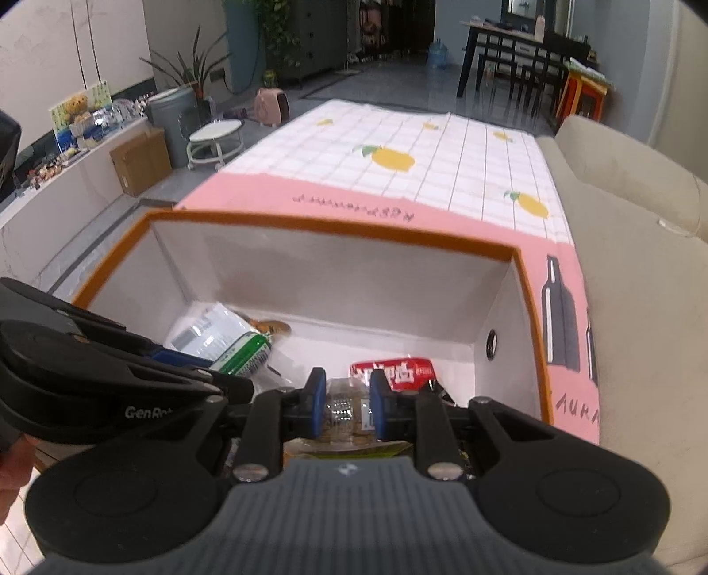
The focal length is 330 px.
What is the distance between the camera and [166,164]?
1365 mm

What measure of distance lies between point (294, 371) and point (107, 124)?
5.729 feet

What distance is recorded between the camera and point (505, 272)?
211 millimetres

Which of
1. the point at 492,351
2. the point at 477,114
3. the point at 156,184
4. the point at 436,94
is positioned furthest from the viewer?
the point at 436,94

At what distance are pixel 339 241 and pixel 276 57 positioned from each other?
2940 mm

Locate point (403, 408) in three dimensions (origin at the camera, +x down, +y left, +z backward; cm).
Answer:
(3.2, -1.6, -9.4)

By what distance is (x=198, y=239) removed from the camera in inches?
9.80

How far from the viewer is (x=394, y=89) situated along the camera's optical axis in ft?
8.282

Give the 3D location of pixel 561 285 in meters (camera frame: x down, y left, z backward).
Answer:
(-0.015, -0.246, -0.330)

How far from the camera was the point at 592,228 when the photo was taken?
1.417 ft

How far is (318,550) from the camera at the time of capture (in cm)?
3.8

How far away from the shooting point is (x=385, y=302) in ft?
0.858

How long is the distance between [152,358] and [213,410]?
0.100 meters

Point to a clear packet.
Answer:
(345,409)

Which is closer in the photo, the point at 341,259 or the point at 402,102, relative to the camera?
the point at 341,259

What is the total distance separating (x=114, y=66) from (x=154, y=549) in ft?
6.891

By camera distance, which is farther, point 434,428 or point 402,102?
point 402,102

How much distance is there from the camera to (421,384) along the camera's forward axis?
241mm
